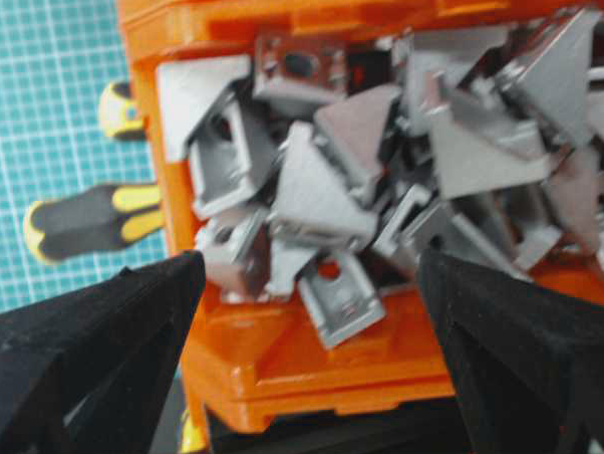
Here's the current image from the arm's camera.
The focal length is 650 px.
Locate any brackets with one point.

x=357, y=132

